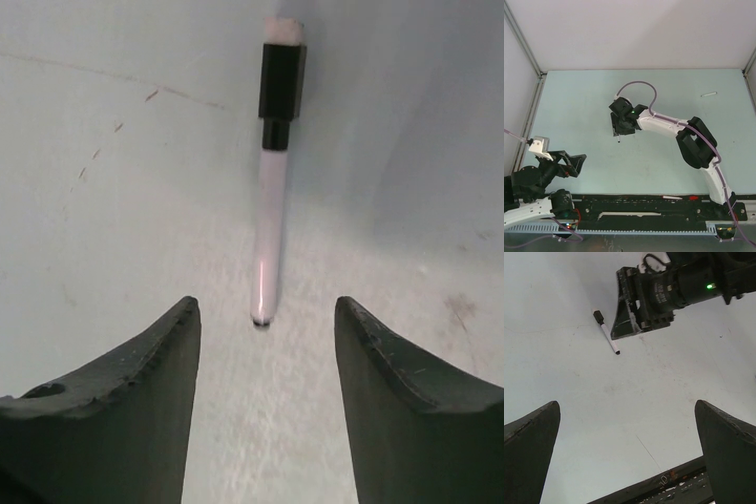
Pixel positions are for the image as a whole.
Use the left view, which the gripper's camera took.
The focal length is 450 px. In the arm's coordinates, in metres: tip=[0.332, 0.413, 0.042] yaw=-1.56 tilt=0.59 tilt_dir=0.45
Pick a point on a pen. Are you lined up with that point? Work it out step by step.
Pen: pixel (272, 210)
Spot straight below the gripper: (290, 271)
Gap right in the image ≈ -0.007 m
Gap up in the image ≈ 0.025 m
Image right, in the arm's axes = (cos(yaw), sin(yaw)) = (cos(-1.56), sin(-1.56)) = (0.011, -1.000)
Image up, in the arm's axes = (-sin(yaw), cos(yaw)) = (1.000, 0.011)
Move = gap right * image right + gap up * image up = -0.007 * (0.011, -1.000) + 0.025 * (1.000, 0.011) = (0.025, 0.007) m
Goal = tip + move = (0.332, 0.413) + (0.025, 0.007) = (0.357, 0.420) m
Distance to move = sqrt(0.025^2 + 0.007^2) = 0.026 m
Lined up (within 0.02 m)? 0.026 >= 0.02, so no
